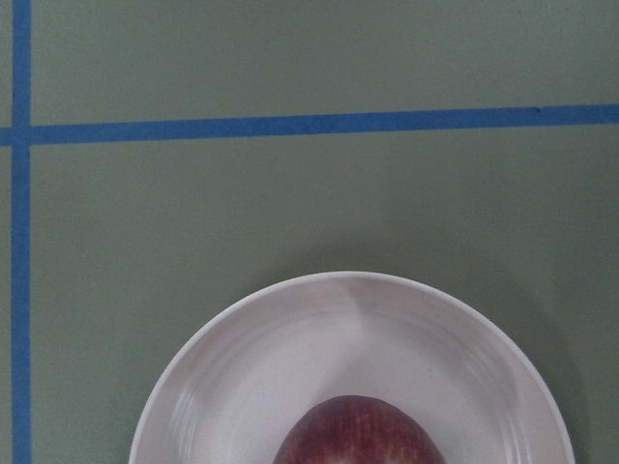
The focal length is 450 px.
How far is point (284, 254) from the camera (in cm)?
23.0
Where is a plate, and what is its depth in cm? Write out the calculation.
Location: (308, 340)
Opposite edges: (166, 367), (533, 367)
Size in pixels = 533 - 166 = 367 px
Physical size ≈ 16.4 cm
Distance = focal length * physical size / size in pixels = 450 * 16.4 / 367 = 20.1 cm
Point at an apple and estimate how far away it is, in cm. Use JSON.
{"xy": [351, 429], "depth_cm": 16.7}
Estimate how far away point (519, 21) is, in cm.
22.9
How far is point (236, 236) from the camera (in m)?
0.23
